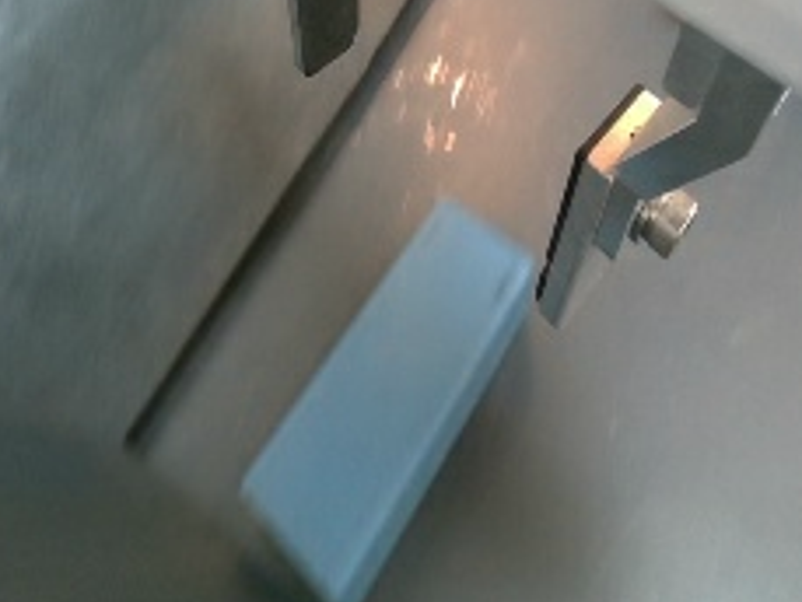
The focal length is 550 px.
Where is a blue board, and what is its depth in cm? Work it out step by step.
Pixel: (351, 463)
Endpoints: (320, 367), (450, 442)
Size in the image = √((450 - 320)² + (442 - 367)²) = 150 px
True size ≈ 4.5 cm
Distance = focal length × true size / size in the image = 550 × 4.5 / 150 = 16.5 cm
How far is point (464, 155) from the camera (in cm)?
24.3
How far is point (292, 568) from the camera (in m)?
0.173
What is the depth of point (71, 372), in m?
0.183
